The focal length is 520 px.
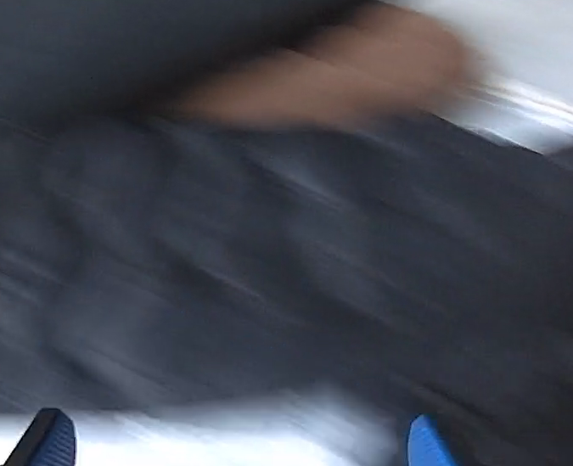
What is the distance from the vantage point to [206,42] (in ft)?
1.039

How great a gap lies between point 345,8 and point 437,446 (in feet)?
1.150

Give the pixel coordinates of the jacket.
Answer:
[261, 275]

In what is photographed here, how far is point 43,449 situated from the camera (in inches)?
3.45

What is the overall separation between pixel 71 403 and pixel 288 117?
210 millimetres

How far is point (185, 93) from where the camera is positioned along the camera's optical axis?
318 millimetres

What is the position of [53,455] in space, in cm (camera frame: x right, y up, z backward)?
(-4.8, -4.5, -9.2)

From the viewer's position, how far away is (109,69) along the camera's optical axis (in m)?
0.290

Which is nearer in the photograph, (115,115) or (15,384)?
(15,384)

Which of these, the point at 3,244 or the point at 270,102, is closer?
the point at 3,244

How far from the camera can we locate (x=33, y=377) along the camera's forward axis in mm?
205

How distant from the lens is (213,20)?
12.60 inches

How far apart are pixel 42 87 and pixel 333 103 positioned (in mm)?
181

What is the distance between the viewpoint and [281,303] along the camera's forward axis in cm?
23.0

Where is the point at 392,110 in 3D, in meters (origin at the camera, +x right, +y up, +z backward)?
(0.071, 0.082, -0.338)

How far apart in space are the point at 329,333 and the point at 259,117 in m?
0.153

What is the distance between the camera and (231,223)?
10.12 inches
